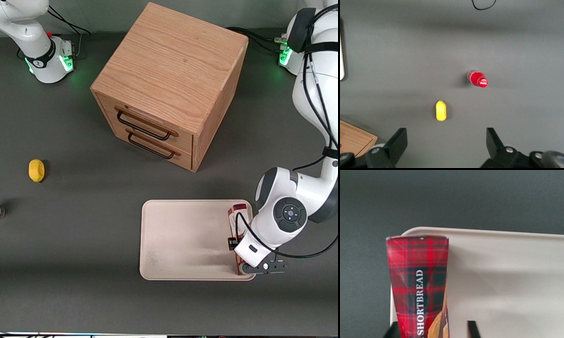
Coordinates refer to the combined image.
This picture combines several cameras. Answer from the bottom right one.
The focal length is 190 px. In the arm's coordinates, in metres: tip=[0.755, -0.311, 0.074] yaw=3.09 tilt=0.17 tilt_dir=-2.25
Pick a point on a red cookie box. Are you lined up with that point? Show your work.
Red cookie box: at (420, 309)
Where the gripper would land: (432, 327)
Gap right in the image ≈ -0.008 m
Gap up in the image ≈ 0.029 m
Image right, in the arm's axes = (cos(yaw), sin(yaw)) = (cos(3.09), sin(3.09)) = (-0.999, 0.052)
Image up, in the arm's axes = (-sin(yaw), cos(yaw)) = (-0.052, -0.999)
Move = gap right · image right + gap up · image up = -0.008 · (-0.999, 0.052) + 0.029 · (-0.052, -0.999) = (0.006, -0.029) m
Target = tip + move = (0.755, -0.311) + (0.006, -0.029) = (0.761, -0.340) m
Distance to move = √(0.006² + (-0.029)²) = 0.030 m
Lined up (within 0.02 m)? 0.030 ≥ 0.02, so no
